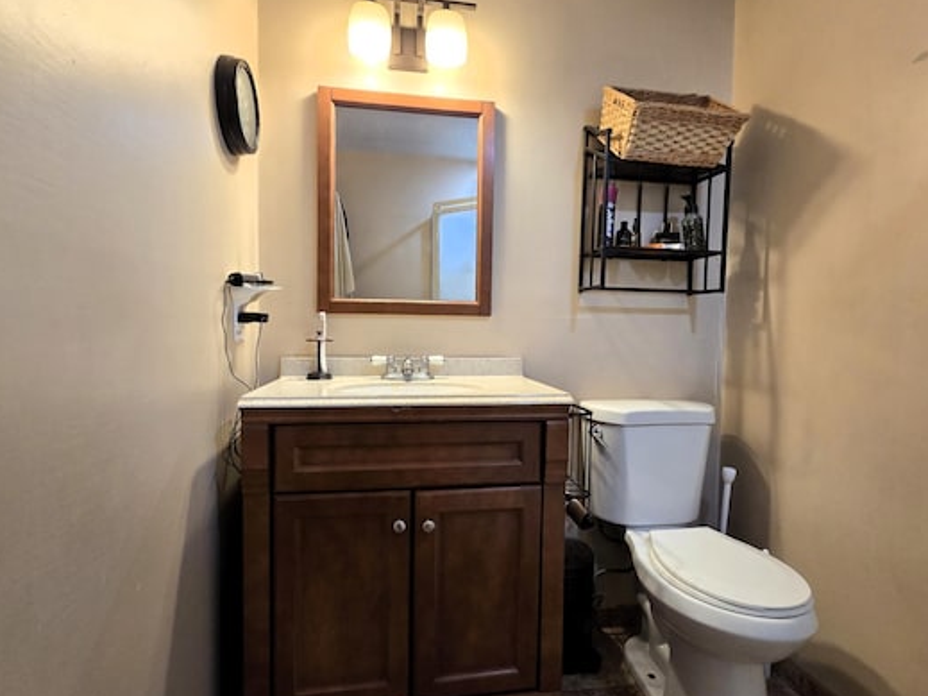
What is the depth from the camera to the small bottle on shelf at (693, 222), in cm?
176.5
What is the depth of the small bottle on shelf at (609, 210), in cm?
173.7
